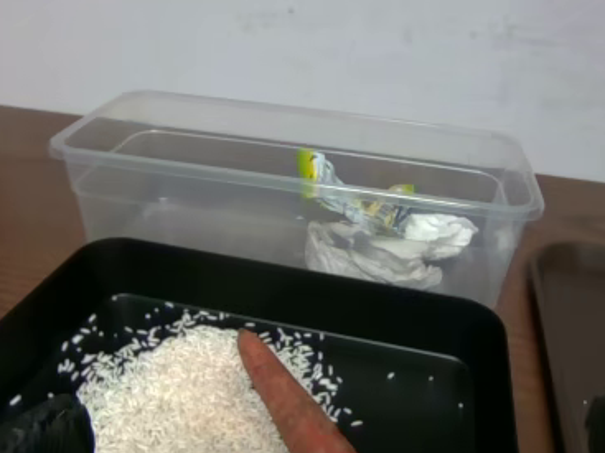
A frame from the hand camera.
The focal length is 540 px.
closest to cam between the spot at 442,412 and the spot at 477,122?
the spot at 442,412
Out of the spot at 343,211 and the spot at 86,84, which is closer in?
the spot at 343,211
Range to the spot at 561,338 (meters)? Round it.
roughly 0.35 m
